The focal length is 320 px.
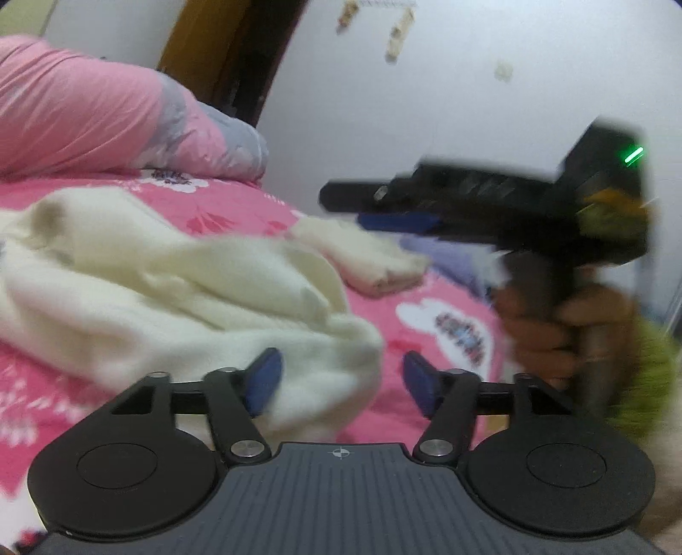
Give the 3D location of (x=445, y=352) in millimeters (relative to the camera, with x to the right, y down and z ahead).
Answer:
(148, 103, 445)

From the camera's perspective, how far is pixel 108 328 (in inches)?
4.76

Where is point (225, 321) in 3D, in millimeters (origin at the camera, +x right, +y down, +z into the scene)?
(-58, 20, 151)

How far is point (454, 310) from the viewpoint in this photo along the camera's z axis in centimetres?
62.4

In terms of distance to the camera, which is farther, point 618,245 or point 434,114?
point 434,114

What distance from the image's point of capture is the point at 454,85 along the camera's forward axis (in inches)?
49.49

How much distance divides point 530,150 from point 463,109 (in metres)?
0.36

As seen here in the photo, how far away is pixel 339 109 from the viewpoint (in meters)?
1.60

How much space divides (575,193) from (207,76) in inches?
106.31

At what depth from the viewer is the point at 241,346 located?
0.14 m

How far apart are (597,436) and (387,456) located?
0.06 m

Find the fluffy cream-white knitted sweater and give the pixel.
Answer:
[179, 290]

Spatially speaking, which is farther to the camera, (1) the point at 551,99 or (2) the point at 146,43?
(2) the point at 146,43

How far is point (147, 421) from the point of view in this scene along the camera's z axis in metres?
0.07

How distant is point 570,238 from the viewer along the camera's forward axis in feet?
0.46

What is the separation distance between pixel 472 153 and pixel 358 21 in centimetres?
109.2

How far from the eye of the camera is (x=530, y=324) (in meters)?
0.17
